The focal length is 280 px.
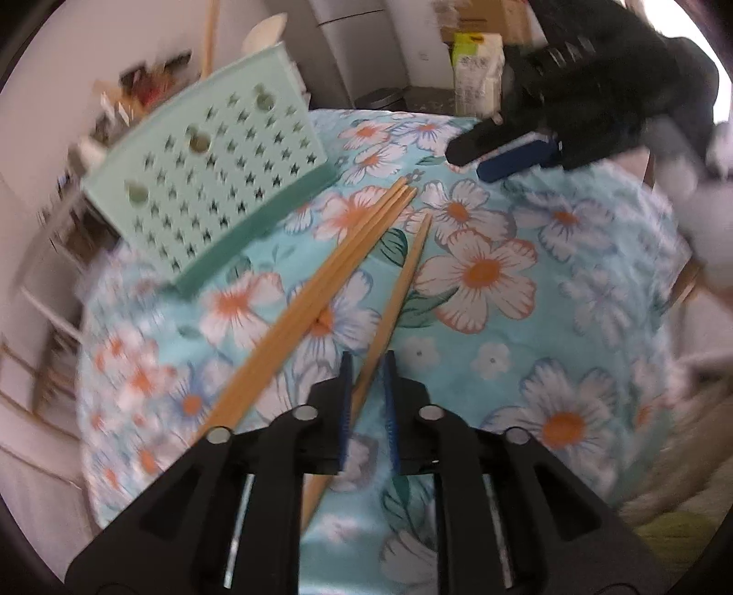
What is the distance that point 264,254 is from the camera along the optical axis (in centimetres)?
20.2

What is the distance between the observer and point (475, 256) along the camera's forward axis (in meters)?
0.150

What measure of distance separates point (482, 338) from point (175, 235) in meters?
0.226

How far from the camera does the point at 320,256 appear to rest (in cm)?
18.2

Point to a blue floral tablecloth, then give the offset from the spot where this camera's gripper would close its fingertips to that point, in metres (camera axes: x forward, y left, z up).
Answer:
(526, 343), offset (-0.019, -0.072, 0.011)

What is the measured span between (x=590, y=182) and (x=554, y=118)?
109 millimetres

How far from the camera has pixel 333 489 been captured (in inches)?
3.81

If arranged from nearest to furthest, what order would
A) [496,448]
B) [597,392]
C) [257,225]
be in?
[496,448] → [597,392] → [257,225]

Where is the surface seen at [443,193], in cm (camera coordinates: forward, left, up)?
(19.0, -5.4, 7.1)

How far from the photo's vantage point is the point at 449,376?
0.115 metres

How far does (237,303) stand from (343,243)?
0.082 m

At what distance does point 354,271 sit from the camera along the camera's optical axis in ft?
0.548

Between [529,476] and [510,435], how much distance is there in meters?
0.015

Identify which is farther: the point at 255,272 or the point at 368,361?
the point at 255,272

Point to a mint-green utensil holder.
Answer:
[215,182]

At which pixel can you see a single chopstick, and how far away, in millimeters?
[407,274], 155 millimeters

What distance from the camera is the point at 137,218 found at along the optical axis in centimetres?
15.3

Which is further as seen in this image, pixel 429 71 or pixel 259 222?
pixel 429 71

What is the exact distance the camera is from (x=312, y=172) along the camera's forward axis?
0.235m

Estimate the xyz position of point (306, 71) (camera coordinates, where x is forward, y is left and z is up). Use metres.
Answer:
(1.656, 0.482, 1.707)
